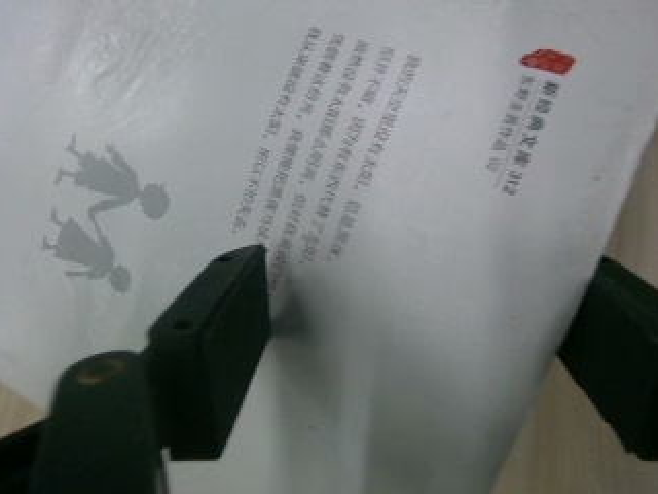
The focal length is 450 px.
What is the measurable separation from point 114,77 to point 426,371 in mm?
138

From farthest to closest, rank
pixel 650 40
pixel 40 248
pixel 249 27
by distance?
pixel 40 248, pixel 249 27, pixel 650 40

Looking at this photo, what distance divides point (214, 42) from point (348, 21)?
4.5 cm

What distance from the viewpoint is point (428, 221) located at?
9.3 centimetres

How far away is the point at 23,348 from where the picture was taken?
158mm

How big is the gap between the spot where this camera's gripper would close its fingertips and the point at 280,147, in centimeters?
4.5

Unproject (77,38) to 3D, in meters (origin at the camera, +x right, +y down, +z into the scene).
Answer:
(-0.088, -0.074, 0.164)

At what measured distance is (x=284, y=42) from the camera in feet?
0.38

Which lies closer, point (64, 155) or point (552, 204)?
point (552, 204)

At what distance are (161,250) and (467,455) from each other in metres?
0.10

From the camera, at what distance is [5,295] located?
16.3 cm

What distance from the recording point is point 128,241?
14.3 centimetres

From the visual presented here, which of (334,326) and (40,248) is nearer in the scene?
(334,326)

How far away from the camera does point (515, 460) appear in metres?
0.13

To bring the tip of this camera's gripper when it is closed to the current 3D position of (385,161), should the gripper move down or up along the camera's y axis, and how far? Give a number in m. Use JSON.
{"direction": "up", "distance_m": 0.026}

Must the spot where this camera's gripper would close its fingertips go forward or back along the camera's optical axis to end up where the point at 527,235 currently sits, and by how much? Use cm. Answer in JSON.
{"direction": "back", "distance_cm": 2.6}

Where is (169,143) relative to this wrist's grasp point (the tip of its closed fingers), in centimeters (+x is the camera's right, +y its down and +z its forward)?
(-6.6, -3.9, 2.5)

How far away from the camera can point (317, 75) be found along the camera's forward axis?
10.9 centimetres

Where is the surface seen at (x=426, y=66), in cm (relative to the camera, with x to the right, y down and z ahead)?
(2.2, -4.0, 9.7)

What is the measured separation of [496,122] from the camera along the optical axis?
89 millimetres

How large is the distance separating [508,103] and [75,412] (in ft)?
0.30

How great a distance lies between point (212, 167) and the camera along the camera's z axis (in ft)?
0.41

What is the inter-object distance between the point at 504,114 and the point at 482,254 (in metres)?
0.03

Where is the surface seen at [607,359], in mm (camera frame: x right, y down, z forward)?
(46, 19, 70)

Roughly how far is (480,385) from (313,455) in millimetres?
43

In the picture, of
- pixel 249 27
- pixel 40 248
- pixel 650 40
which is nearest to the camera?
pixel 650 40

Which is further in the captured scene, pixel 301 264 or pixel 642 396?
pixel 301 264
